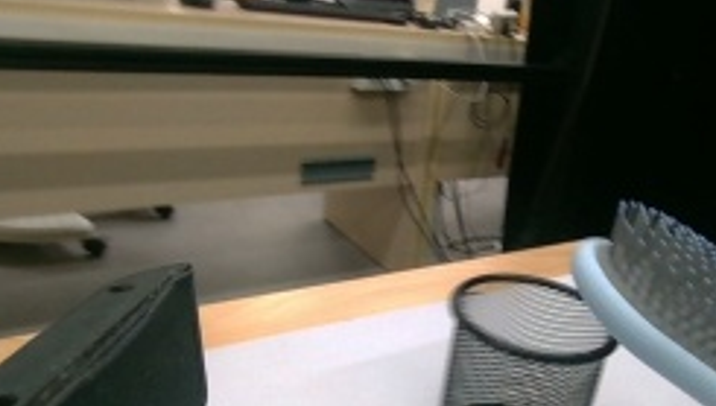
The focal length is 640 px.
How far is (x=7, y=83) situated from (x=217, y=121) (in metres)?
0.398

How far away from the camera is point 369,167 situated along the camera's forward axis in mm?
1703

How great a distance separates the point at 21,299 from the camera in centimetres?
168.1

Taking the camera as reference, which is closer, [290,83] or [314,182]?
[290,83]

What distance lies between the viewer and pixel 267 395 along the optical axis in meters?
0.395

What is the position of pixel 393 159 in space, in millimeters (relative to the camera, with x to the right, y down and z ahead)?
(99, -116, 1725)

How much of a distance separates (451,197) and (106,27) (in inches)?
40.29

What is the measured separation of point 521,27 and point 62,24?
118.6 centimetres

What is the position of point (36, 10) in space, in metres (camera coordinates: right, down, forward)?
(-0.569, -0.342, 1.228)

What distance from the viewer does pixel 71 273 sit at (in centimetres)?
182.2

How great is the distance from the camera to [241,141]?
59.94 inches

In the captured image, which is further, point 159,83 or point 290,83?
point 290,83

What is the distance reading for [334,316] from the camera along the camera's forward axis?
526mm

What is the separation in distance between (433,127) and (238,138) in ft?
1.742

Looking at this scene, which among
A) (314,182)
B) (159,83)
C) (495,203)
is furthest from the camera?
(495,203)

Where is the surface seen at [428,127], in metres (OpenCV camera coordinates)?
(0.193, -0.204, 1.724)

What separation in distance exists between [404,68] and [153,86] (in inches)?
20.76

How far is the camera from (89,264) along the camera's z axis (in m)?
1.876

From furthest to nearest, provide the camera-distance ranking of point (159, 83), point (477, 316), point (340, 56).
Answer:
point (159, 83)
point (340, 56)
point (477, 316)

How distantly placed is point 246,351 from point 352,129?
4.033 feet

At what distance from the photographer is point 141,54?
1053 millimetres

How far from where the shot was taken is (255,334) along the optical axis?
1.616 feet
